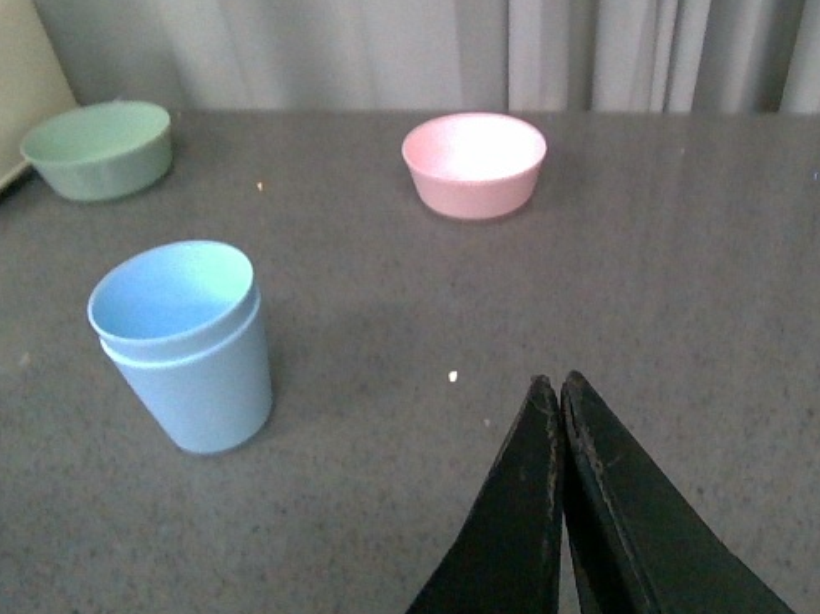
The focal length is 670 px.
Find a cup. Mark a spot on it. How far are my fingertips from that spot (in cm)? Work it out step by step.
Where the fingertips would meet: at (554, 391), depth ≈ 10.0 cm
Cup: at (176, 318), depth ≈ 37.0 cm
Ahead = object depth - fingertip depth = 37.0 - 10.0 = 27.0 cm
Right of the fingertips ≈ -19.0 cm
Down from the fingertips ≈ 2.0 cm
Straight-line distance = √(ahead² + right² + down²) = √(27.0² + (-19.0)² + 2.0²) = 33.1 cm
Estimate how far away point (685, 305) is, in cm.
46.7
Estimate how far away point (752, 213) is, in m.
0.569
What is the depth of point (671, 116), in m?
0.735
